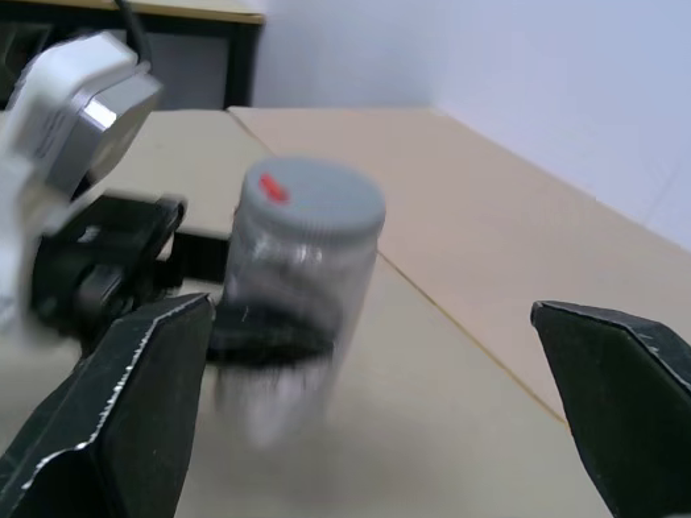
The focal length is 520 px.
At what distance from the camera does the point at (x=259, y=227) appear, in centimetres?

~18.0 centimetres

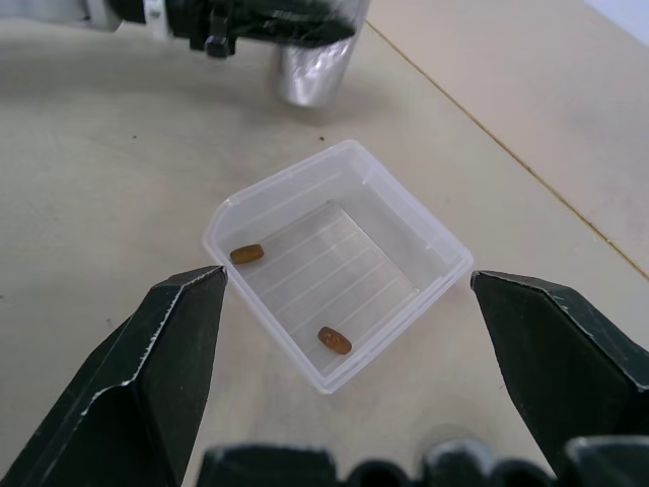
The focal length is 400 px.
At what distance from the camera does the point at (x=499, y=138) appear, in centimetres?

~36.7 centimetres

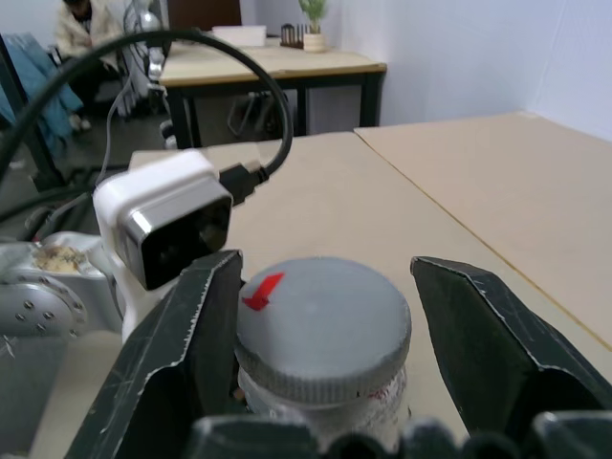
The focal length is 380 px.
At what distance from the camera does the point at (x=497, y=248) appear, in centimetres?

~39.2 centimetres

